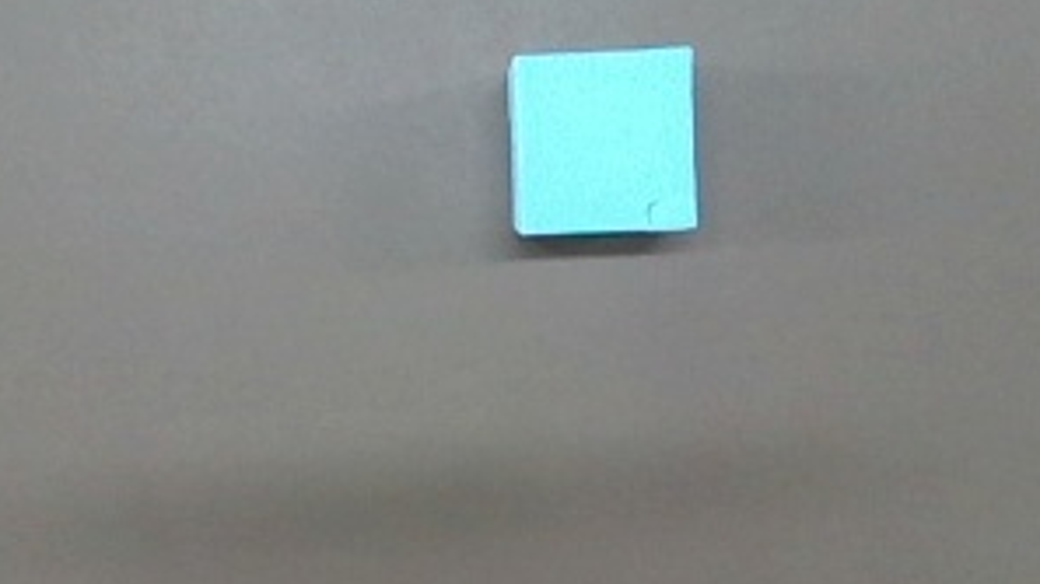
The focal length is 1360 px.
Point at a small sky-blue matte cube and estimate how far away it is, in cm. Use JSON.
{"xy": [604, 120], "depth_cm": 45.5}
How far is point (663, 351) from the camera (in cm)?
52.0
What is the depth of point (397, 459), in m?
0.530
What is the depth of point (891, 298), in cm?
51.4
